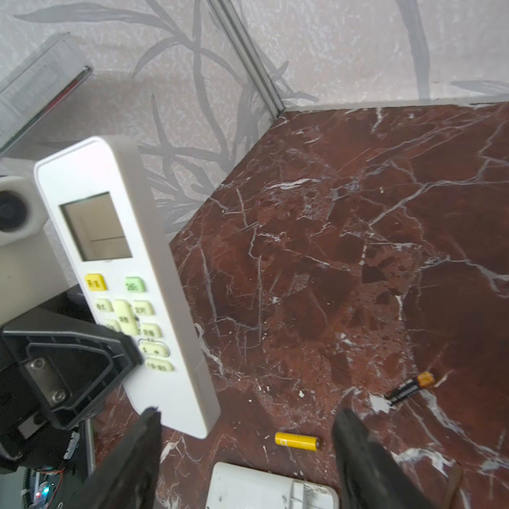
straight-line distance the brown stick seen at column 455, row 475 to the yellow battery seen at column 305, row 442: 0.114 m.
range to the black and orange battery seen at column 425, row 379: 0.241 m.
